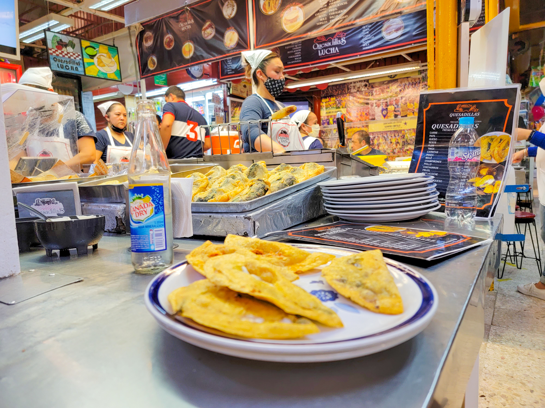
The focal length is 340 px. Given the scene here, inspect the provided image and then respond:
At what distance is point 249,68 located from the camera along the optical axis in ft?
9.85

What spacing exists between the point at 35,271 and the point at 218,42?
16.2ft

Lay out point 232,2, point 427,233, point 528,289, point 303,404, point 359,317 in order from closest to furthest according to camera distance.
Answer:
point 303,404
point 359,317
point 427,233
point 528,289
point 232,2

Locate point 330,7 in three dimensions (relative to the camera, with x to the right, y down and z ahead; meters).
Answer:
(0.71, -2.41, 4.16)

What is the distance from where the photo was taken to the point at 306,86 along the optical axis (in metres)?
8.38

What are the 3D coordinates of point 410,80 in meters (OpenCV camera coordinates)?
(3.11, -2.79, 7.66)

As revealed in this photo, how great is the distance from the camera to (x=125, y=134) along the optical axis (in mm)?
4512

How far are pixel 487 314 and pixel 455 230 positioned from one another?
175 centimetres

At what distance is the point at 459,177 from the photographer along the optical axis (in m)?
1.58

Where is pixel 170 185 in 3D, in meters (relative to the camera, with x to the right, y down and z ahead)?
(-0.29, -0.05, 0.96)

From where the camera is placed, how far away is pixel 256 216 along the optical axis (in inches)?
44.4

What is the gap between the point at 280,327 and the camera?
401 mm

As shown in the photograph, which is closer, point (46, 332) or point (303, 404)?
point (303, 404)

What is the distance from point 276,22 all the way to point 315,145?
176cm

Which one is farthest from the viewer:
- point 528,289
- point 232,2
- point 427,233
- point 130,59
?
point 130,59

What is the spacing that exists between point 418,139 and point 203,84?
673 centimetres

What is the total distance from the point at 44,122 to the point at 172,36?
4.02 metres

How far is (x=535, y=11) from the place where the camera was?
4.61 meters

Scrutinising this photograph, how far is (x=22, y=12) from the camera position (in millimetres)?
6504

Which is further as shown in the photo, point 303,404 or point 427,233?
point 427,233

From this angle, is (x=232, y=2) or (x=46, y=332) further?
(x=232, y=2)

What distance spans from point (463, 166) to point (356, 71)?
6.97 metres

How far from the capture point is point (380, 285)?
1.73 feet
